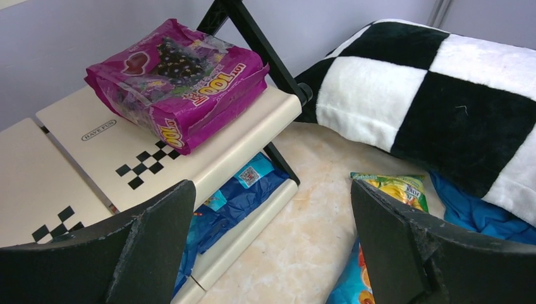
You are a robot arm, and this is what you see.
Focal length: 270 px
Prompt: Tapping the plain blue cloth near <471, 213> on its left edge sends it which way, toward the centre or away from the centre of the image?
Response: away from the centre

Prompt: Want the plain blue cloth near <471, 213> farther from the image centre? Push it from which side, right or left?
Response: left

